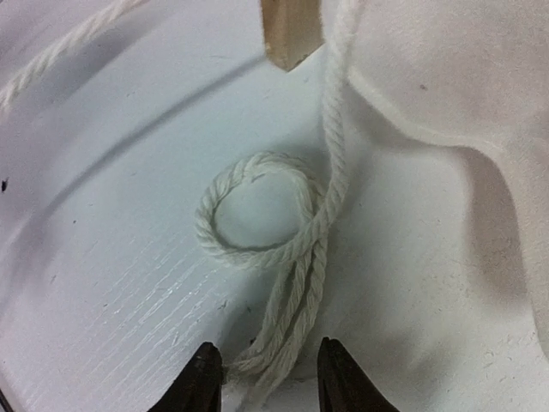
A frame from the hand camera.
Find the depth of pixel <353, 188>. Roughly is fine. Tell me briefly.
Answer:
About 11 centimeters.
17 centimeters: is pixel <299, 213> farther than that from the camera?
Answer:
no
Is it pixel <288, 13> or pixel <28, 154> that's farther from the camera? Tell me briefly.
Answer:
It's pixel <28, 154>.
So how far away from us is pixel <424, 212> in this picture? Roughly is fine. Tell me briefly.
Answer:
About 11 centimeters.
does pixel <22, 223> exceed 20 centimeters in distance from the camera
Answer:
no
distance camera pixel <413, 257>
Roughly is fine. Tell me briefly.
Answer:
10 centimeters.
